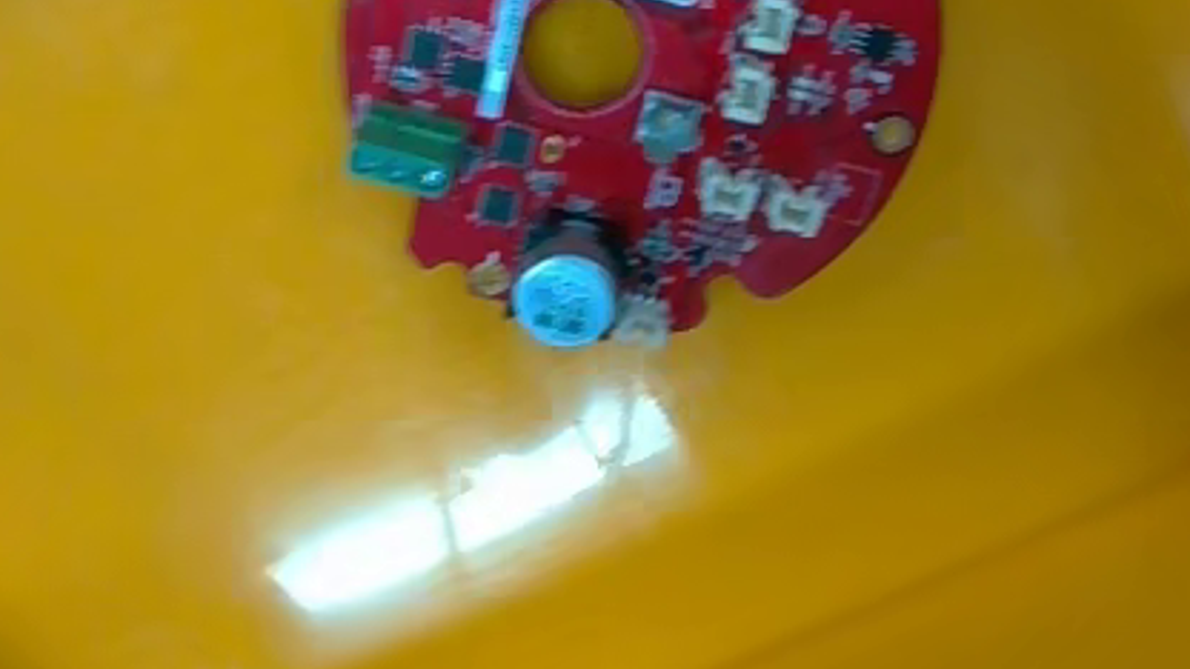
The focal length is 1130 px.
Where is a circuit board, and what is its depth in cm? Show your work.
Position in the image: (782, 70)
Endpoints: (347, 40), (939, 40)
Apparent size = 939 − 347 = 592 px
True size ≈ 9.0 cm
Distance = focal length × true size / apparent size = 1130 × 9.0 / 592 = 17.2 cm
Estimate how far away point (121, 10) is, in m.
0.174
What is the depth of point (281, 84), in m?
0.181
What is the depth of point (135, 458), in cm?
21.1
